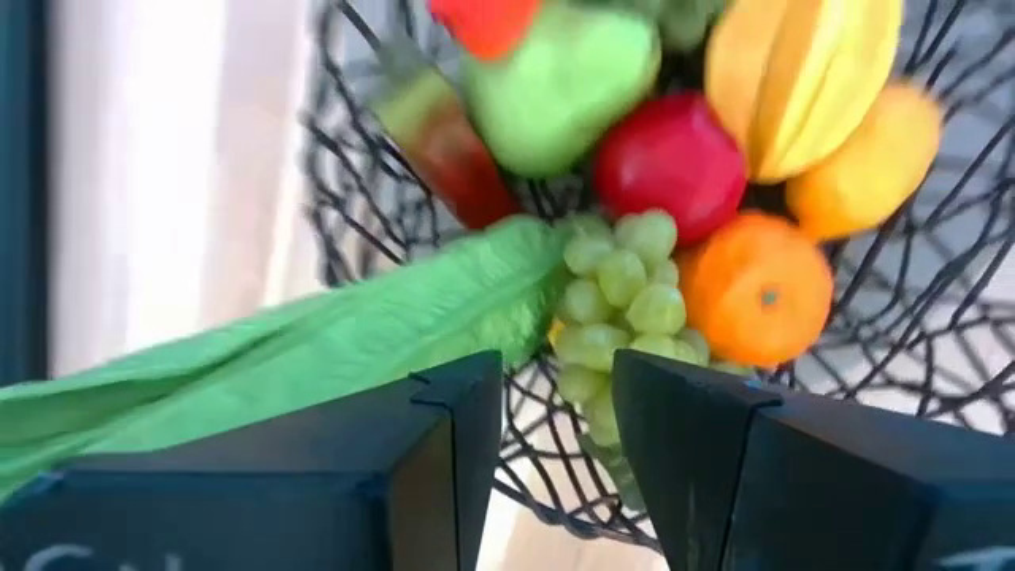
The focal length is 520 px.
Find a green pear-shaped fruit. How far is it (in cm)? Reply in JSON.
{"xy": [551, 95], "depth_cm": 20.8}
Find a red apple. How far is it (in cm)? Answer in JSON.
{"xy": [671, 165], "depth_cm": 21.6}
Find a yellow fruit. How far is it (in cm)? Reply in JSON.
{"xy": [858, 184], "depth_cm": 22.3}
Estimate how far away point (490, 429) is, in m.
0.091
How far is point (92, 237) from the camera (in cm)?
32.1
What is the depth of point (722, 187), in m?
0.218
